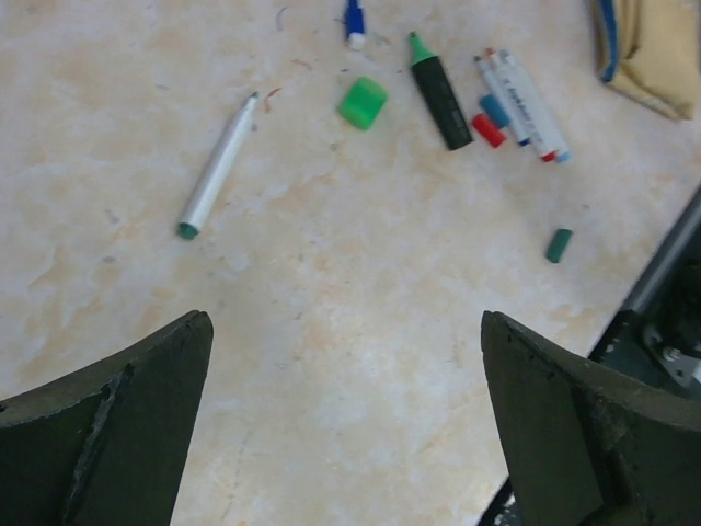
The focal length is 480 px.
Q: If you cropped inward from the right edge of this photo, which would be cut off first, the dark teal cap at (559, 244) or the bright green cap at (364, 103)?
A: The dark teal cap
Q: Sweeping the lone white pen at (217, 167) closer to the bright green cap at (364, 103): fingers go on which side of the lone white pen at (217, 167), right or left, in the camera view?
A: Left
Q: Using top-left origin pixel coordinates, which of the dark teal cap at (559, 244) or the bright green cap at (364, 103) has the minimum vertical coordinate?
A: The bright green cap
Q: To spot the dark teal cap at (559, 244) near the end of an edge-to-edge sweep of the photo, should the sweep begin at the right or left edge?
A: Left
